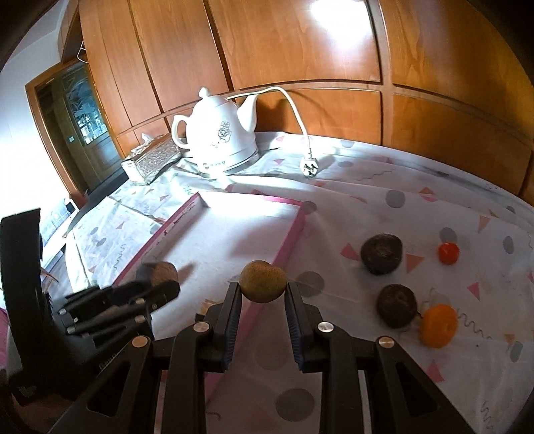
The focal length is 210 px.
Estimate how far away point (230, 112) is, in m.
0.36
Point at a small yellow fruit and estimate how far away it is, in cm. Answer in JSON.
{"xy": [262, 282], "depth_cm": 11.0}
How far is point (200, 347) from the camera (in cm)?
6.8
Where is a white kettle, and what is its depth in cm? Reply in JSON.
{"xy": [221, 138], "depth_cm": 36.7}
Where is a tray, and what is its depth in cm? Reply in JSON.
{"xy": [217, 232], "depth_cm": 28.5}
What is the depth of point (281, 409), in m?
0.12
